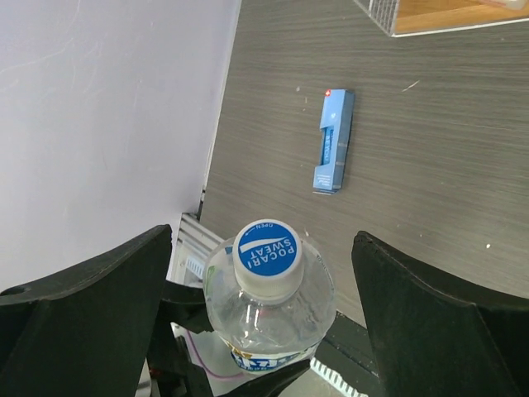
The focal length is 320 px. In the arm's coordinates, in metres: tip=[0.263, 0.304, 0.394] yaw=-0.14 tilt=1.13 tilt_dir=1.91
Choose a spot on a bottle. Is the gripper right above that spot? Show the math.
Bottle: at (269, 285)
Where the gripper would land: (262, 237)
Offset right in the image: about 0.005 m
Offset up in the image: about -0.022 m
Image right, in the arm's axes = (cos(yaw), sin(yaw)) = (cos(-0.14), sin(-0.14)) = (0.990, -0.140)
Image up, in the arm's axes = (-sin(yaw), cos(yaw)) = (0.140, 0.990)
Move = offset right * image right + offset up * image up = 0.005 * (0.990, -0.140) + (-0.022) * (0.140, 0.990) = (0.002, -0.022) m
New position = tip + move = (0.263, 0.304) + (0.002, -0.022) = (0.265, 0.282) m
Distance to move = sqrt(0.002^2 + (-0.022)^2) = 0.022 m
Lined up (within 0.02 m)? 0.022 >= 0.02, so no
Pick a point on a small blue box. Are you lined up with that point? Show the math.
Small blue box: at (339, 102)
Where the gripper would land: (262, 237)
Offset right in the image: about -0.159 m (measured in the arm's xy plane; from this camera angle, the point appears right of the landing spot)
Offset up in the image: about 0.188 m
Image right, in the arm's axes = (cos(yaw), sin(yaw)) = (cos(-0.14), sin(-0.14)) = (0.990, -0.140)
Image up, in the arm's axes = (-sin(yaw), cos(yaw)) = (0.140, 0.990)
Move = offset right * image right + offset up * image up = -0.159 * (0.990, -0.140) + 0.188 * (0.140, 0.990) = (-0.131, 0.208) m
New position = tip + move = (0.263, 0.304) + (-0.131, 0.208) = (0.132, 0.512) m
Distance to move = sqrt((-0.131)^2 + 0.208^2) = 0.246 m
Lined up (within 0.02 m)? 0.246 >= 0.02, so no
